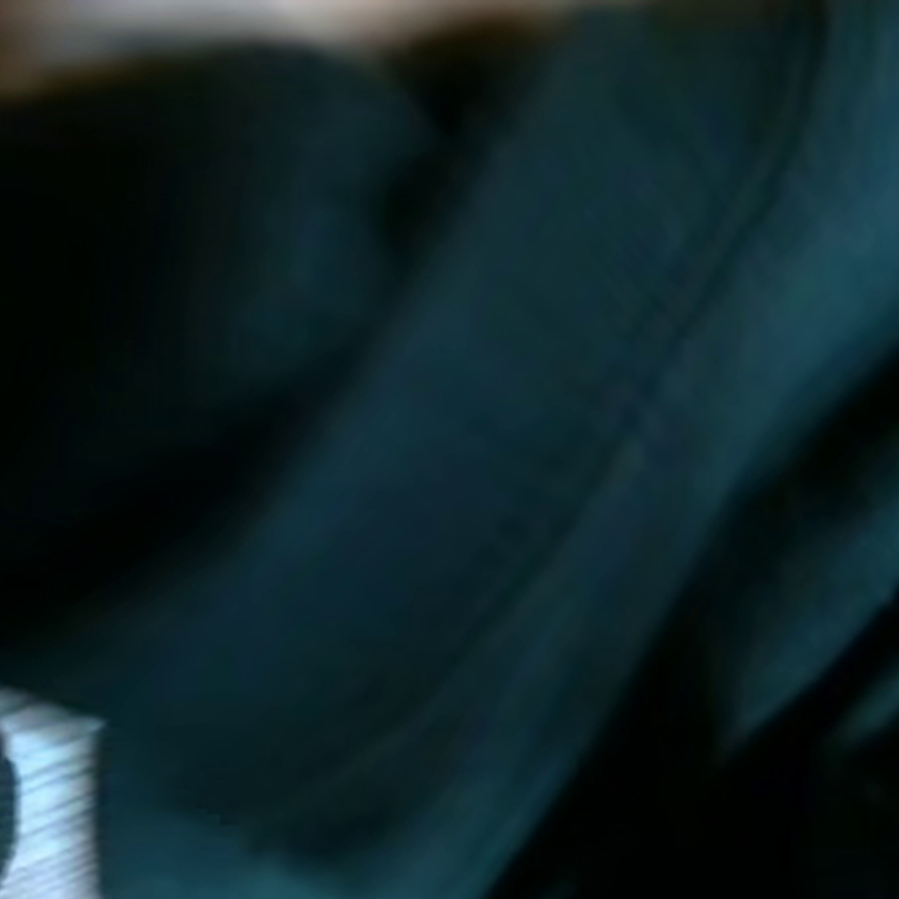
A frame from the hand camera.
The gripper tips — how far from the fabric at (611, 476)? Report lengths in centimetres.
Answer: 4.4
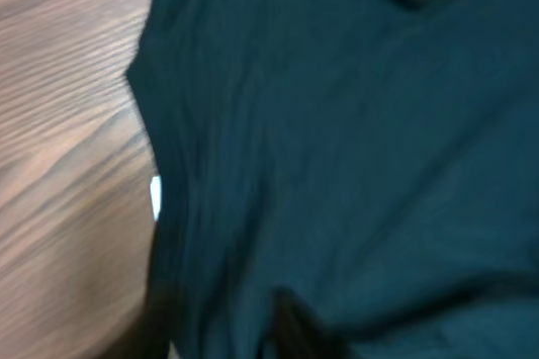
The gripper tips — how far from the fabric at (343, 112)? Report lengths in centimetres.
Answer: 19.7
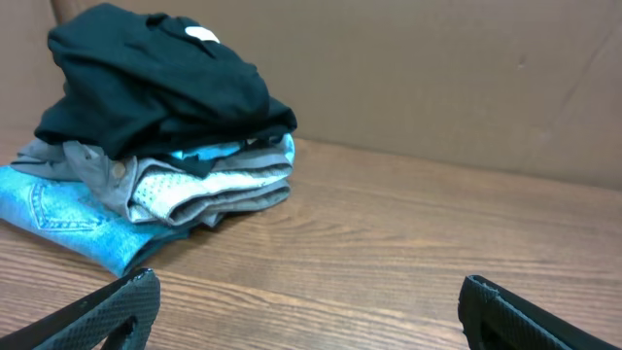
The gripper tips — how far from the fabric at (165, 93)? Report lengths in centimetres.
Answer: 24.3
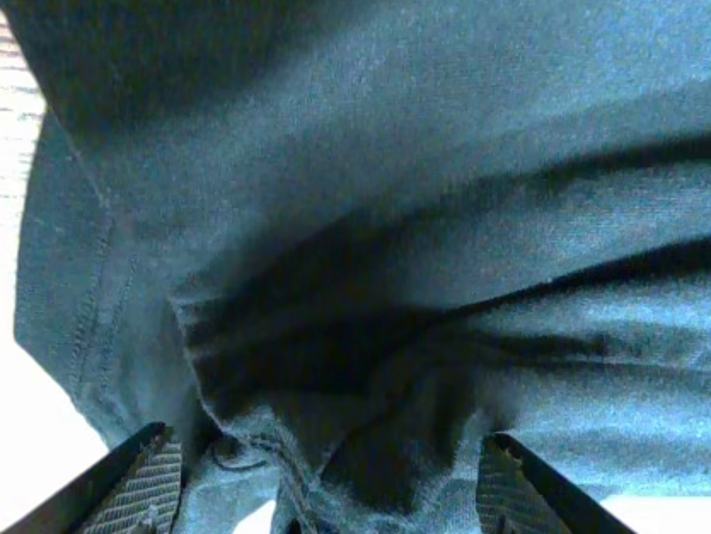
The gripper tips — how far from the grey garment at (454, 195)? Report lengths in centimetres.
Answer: 5.8
